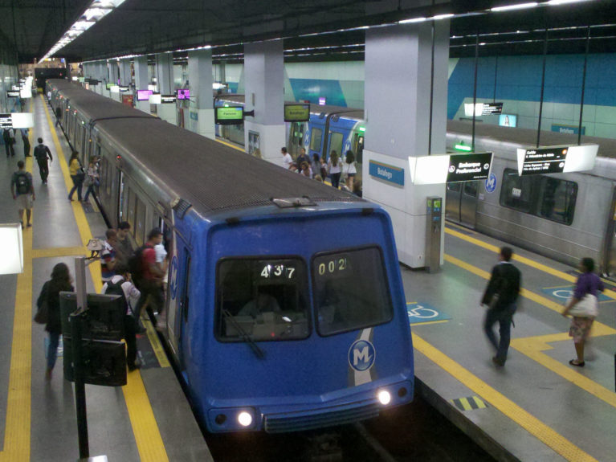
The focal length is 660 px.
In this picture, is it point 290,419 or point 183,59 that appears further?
point 183,59

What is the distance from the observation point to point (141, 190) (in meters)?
9.27

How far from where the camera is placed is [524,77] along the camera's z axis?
26317 millimetres

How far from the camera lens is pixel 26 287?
1090 cm

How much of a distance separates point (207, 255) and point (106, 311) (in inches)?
47.4

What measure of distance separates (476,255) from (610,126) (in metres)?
12.4

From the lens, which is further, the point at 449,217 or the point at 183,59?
the point at 183,59

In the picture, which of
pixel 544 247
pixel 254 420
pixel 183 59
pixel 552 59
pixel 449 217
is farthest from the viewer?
pixel 183 59

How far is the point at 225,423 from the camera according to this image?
5.69 meters

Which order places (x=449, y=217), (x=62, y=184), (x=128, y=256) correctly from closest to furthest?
1. (x=128, y=256)
2. (x=449, y=217)
3. (x=62, y=184)

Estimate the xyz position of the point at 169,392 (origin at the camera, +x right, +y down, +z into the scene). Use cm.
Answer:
(-142, 165, 676)

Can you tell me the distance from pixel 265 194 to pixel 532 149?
18.8 feet

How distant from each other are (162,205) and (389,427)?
3720mm

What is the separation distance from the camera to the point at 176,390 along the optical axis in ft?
22.3

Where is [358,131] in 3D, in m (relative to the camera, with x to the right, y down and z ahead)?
(1.46, -2.89, 19.30)

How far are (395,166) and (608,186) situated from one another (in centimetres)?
366

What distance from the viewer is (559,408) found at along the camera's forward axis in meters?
7.36

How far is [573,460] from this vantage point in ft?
20.8

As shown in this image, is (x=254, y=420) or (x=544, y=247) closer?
(x=254, y=420)

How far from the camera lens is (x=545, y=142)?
13.4 metres

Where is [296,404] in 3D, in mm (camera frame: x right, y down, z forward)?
(-100, 1525, 5832)

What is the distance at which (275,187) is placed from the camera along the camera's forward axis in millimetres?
7071

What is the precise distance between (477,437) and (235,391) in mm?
2785
